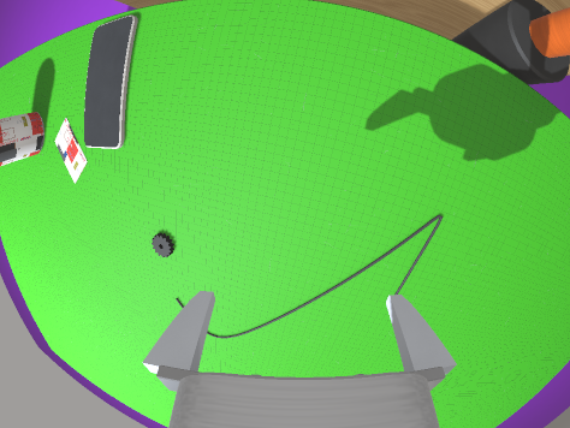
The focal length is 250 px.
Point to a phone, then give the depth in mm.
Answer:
[108,83], 217 mm

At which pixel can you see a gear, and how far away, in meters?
[162,244], 0.273 meters

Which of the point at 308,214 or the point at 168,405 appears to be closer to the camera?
the point at 308,214

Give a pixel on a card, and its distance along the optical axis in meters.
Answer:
(70, 150), 0.268 meters

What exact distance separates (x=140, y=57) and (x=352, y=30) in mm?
216

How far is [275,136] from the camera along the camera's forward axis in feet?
0.708

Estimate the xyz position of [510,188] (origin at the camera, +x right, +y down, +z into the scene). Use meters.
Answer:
(0.221, -0.031, 0.180)

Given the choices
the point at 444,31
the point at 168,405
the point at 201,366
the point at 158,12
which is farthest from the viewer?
the point at 444,31

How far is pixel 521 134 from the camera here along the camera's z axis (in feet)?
0.527

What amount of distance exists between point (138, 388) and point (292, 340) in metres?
0.548

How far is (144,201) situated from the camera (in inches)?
10.53

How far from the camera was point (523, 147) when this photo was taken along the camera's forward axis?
0.537 feet

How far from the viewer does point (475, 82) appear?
6.28 inches

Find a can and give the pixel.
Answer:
(27, 144)

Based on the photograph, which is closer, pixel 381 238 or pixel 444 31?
pixel 381 238

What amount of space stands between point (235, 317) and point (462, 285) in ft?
0.907

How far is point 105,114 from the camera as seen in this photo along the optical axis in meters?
0.231

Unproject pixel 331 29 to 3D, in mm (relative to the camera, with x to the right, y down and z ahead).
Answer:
(37, -157, 174)

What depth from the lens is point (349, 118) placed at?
0.651ft

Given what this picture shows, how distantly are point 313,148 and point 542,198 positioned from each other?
25.6 centimetres

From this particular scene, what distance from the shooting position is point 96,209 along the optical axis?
29.1 cm
